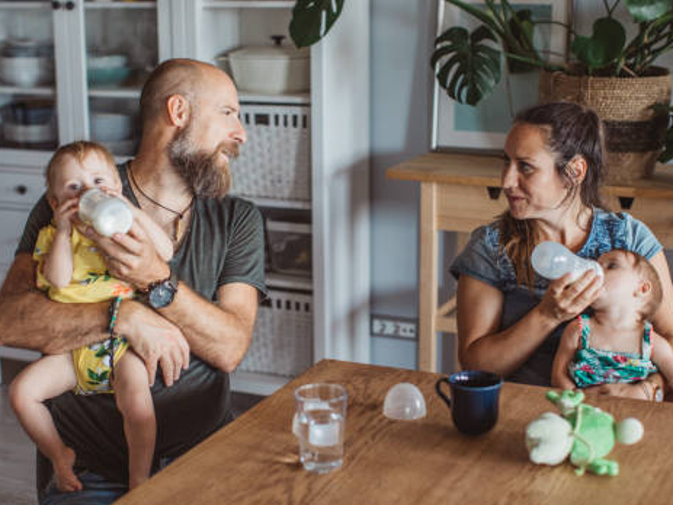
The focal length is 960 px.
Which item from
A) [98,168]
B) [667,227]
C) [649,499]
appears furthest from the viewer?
[667,227]

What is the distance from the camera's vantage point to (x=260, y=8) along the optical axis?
3293 mm

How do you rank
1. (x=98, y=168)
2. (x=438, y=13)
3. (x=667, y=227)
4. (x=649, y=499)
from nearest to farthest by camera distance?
(x=649, y=499), (x=98, y=168), (x=667, y=227), (x=438, y=13)

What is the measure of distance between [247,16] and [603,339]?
2042 millimetres

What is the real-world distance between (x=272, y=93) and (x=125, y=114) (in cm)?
63

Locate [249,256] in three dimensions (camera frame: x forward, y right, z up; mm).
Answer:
(1940, -177, -9)

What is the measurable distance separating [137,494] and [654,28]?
2.17 metres

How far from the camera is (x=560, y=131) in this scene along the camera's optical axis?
1933mm

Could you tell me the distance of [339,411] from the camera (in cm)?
136

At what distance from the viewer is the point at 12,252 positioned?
11.8 feet

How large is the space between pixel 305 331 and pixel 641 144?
1.27 metres

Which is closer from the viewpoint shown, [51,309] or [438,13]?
[51,309]

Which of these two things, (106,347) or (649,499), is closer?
(649,499)

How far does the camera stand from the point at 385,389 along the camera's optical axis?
1594 millimetres

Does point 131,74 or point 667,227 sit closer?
point 667,227

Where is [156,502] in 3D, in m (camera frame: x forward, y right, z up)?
(1.22, -0.23, -0.32)

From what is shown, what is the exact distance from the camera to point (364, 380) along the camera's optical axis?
1.63 meters

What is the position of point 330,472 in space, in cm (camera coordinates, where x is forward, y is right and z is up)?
(130, -1, -30)

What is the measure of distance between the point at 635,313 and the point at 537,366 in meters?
0.24

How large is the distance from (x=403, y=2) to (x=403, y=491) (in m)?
2.29

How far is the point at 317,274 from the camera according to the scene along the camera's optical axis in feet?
10.4

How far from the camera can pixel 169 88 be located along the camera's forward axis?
1.87 metres

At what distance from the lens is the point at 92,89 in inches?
134
